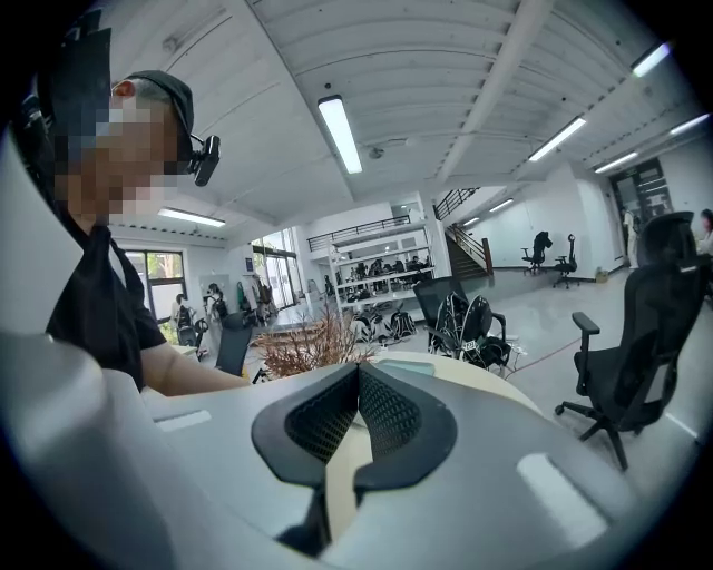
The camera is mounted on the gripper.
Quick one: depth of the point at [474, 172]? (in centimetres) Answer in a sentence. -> The depth of the point at [474, 172] is 290 cm.
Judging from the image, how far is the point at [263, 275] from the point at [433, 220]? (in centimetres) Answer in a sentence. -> The distance of the point at [263, 275] from the point at [433, 220] is about 477 cm.
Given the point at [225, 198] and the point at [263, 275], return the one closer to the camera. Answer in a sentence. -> Between the point at [225, 198] and the point at [263, 275], the one more in the foreground is the point at [225, 198].
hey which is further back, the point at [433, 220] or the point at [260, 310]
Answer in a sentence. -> Between the point at [433, 220] and the point at [260, 310], the one lying at greater depth is the point at [260, 310].
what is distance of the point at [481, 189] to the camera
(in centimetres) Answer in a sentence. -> The point at [481, 189] has a depth from the camera of 389 cm.
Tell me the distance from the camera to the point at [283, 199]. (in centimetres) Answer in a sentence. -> The distance from the camera to the point at [283, 199] is 298 cm.
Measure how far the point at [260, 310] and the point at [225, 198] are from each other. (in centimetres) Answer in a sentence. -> Measured point to point, the point at [260, 310] and the point at [225, 198] are 334 cm apart.
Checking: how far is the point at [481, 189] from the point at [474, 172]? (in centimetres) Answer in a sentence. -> Going straight from the point at [481, 189] to the point at [474, 172] covers 146 cm.
